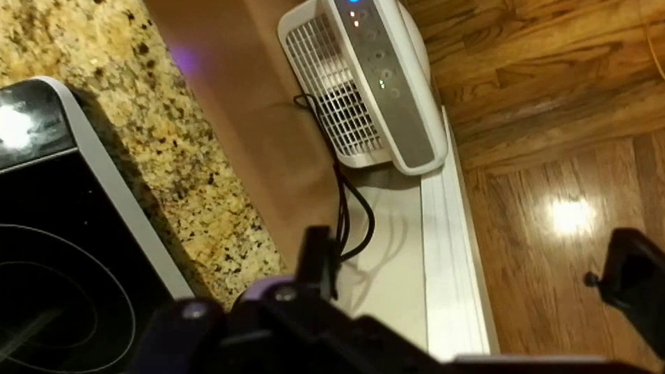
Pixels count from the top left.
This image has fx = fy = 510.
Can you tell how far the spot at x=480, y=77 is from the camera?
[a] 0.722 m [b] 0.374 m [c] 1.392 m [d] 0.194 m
c
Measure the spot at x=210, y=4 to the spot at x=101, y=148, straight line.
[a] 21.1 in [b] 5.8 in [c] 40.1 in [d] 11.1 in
d
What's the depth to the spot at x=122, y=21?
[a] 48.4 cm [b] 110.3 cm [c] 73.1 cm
a
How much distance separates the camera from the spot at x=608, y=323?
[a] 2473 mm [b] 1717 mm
b
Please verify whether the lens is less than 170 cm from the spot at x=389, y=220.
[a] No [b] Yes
b
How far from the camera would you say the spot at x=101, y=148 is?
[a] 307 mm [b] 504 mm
b
